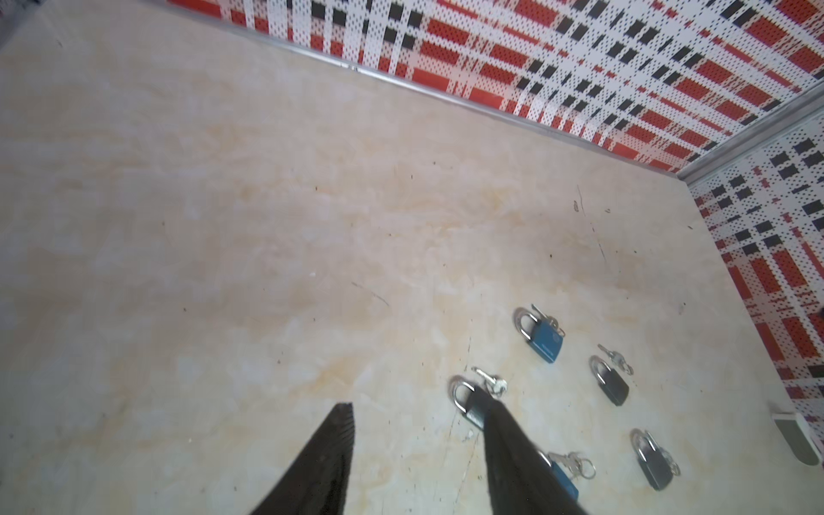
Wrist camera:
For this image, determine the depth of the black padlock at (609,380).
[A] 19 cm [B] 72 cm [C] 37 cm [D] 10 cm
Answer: [C]
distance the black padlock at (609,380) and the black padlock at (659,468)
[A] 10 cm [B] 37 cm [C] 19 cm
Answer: [A]
